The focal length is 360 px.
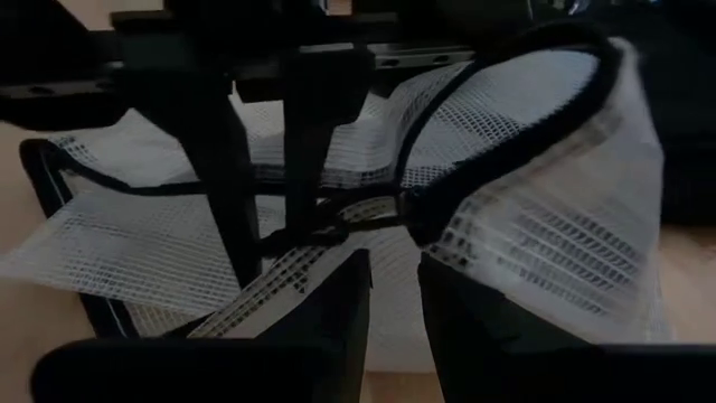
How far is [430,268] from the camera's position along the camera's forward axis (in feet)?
0.300

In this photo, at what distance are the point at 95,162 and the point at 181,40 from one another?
5.11 inches

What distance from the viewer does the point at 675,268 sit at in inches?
10.90

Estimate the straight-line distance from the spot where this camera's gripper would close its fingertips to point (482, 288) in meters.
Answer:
0.035

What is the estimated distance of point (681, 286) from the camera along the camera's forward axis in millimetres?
265

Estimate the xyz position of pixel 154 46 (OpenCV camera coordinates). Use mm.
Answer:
(-60, -46, 105)

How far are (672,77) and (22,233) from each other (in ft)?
1.737

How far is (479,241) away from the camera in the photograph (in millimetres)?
111

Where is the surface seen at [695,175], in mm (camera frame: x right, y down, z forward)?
(262, -22, 281)

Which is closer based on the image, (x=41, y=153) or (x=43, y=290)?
(x=43, y=290)

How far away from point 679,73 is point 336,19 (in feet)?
1.362

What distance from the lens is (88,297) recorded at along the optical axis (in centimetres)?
15.8

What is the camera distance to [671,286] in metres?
0.262

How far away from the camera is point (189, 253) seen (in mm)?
178

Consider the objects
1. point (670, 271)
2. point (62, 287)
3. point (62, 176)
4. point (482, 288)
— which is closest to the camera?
point (482, 288)

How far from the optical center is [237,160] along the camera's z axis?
118 mm

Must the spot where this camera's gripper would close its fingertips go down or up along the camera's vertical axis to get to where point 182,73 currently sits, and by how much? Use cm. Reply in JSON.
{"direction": "up", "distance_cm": 5.6}

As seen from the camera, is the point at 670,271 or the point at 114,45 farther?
the point at 670,271

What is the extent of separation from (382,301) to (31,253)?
16.5 cm

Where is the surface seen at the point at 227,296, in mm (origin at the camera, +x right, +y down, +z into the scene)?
(-63, 43, 170)

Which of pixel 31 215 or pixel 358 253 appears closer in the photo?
pixel 358 253

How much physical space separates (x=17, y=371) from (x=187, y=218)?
8.6 cm

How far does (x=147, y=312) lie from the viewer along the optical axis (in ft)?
0.518

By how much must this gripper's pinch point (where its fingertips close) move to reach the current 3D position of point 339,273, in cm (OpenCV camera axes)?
(-1.6, -0.2, -2.3)

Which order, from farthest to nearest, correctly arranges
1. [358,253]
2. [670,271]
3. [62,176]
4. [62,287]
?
[670,271] → [62,176] → [62,287] → [358,253]

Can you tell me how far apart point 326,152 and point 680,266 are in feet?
1.017

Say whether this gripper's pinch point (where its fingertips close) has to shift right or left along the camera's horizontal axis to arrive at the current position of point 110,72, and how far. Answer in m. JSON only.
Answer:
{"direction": "left", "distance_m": 0.094}
